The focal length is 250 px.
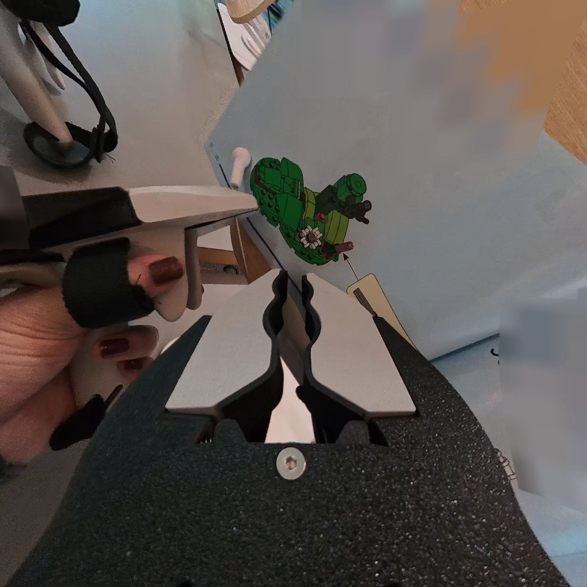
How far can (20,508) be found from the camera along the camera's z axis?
0.535ft

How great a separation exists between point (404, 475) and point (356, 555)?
1.6 centimetres

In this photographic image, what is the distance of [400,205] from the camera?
0.328ft

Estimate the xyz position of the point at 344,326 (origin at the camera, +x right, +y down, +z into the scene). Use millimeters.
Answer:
(19, 12, 90)

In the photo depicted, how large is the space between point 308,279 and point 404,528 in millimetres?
90

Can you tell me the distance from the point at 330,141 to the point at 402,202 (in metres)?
0.043

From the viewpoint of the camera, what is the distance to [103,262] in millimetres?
97

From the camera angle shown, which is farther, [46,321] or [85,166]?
[85,166]

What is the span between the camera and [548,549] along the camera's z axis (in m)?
0.096

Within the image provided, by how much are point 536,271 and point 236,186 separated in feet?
0.440

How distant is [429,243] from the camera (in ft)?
0.321

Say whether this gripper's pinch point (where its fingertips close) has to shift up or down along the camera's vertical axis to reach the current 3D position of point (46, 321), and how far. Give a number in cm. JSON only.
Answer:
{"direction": "down", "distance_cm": 2.1}

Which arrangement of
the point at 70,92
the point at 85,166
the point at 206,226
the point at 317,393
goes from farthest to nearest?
the point at 70,92, the point at 85,166, the point at 206,226, the point at 317,393

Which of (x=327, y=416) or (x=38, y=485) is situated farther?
(x=38, y=485)

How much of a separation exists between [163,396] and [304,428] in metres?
0.279

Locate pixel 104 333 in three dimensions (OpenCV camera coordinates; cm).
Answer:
(-9.4, 2.0, 12.3)

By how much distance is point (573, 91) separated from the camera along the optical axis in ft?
0.253

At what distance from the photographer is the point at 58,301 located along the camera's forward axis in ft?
0.333

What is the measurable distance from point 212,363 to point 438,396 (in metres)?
0.065

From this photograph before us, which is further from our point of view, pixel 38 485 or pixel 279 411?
pixel 279 411

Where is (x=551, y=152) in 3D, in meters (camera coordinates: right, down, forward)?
(0.080, -0.044, 0.076)

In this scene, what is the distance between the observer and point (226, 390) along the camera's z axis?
0.067 metres

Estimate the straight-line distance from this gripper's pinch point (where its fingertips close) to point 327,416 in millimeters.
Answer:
85

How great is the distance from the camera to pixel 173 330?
0.264 metres

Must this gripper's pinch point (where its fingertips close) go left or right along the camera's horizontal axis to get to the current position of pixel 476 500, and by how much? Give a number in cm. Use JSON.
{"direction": "right", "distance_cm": 3.5}

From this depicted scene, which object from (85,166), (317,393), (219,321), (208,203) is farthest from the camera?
(85,166)

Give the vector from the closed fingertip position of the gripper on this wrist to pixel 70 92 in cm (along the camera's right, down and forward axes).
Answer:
(-23.0, -19.7, 11.1)
